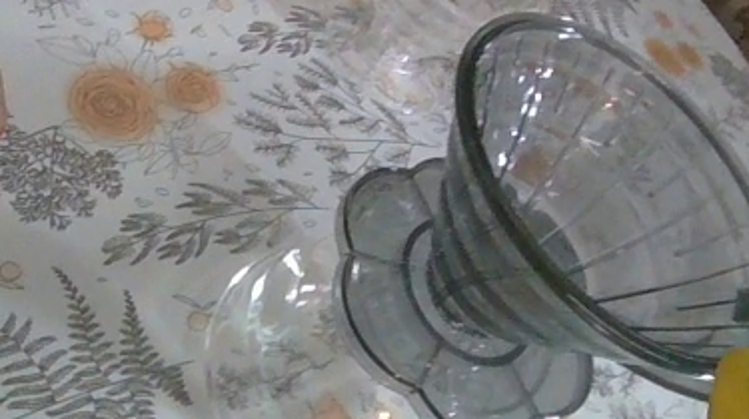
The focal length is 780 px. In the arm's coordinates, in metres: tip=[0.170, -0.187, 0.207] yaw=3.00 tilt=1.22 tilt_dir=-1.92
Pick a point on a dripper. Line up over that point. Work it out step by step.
Dripper: at (588, 224)
Where the gripper would land: below the image
Offset right in the image: about 0.124 m
Offset up in the image: about 0.094 m
Image right, in the arm's axes = (cos(yaw), sin(yaw)) = (cos(3.00), sin(3.00)) = (-0.990, 0.141)
Image up, in the arm's axes = (-sin(yaw), cos(yaw)) = (-0.141, -0.990)
Move = offset right * image right + offset up * image up = 0.124 * (-0.990, 0.141) + 0.094 * (-0.141, -0.990) = (-0.136, -0.076) m
Goal = tip + move = (0.170, -0.187) + (-0.136, -0.076) = (0.034, -0.263) m
Distance to move = sqrt((-0.136)^2 + (-0.076)^2) = 0.156 m
Lined up before the move (within 0.02 m)? 0.156 >= 0.02, so no
